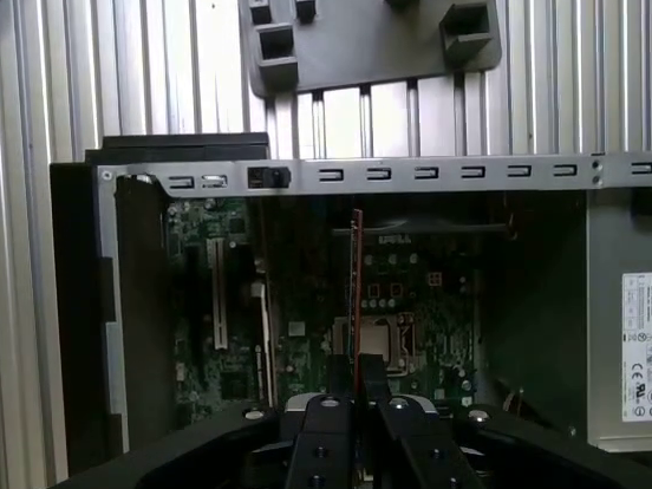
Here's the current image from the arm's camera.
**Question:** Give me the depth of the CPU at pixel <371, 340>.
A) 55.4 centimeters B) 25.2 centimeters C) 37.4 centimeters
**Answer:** C

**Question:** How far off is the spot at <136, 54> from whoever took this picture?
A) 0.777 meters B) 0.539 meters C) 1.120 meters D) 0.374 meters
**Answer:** D

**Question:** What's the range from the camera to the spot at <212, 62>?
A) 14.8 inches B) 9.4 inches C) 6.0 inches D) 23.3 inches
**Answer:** A

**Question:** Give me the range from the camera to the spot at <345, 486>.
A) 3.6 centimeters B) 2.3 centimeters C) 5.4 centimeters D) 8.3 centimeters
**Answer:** D

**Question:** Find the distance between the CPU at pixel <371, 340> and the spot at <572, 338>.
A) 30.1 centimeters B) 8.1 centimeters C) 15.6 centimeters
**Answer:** C

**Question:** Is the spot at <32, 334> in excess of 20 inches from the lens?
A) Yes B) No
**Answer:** B

